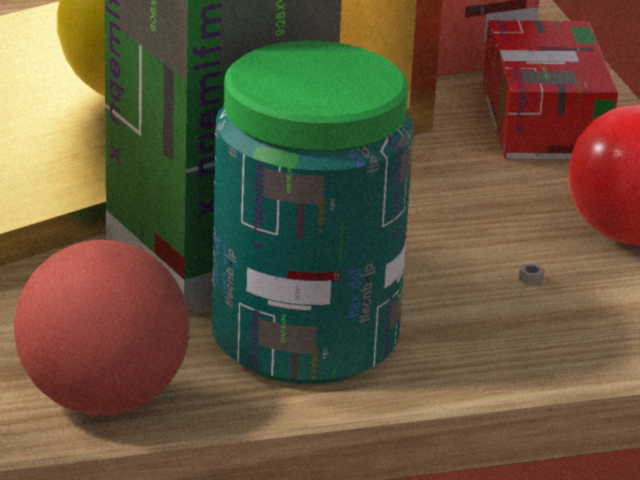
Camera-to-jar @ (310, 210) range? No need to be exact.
0.85 m
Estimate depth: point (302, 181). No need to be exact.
0.85 m
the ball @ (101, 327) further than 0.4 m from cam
yes
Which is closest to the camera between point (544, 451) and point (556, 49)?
point (544, 451)
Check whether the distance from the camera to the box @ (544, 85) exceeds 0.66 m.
yes
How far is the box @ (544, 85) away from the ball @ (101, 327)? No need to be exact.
0.31 m
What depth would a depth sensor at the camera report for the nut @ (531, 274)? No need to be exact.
0.97 m
